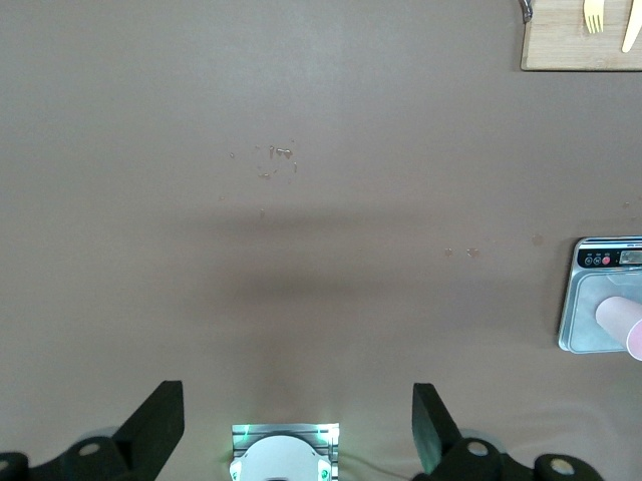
How far is the surface at 477,31 from me, looking through this camera in m? A rough figure will do. 0.53
0.4m — is the scale at 587,332 closer than that to the camera? Yes or no? no
From where this photo was taken, how far away is the table at 291,341 in m? A rough figure will do. 0.65
camera to the cup at 624,323 distance pls
I need it in m. A rough figure will do. 0.56
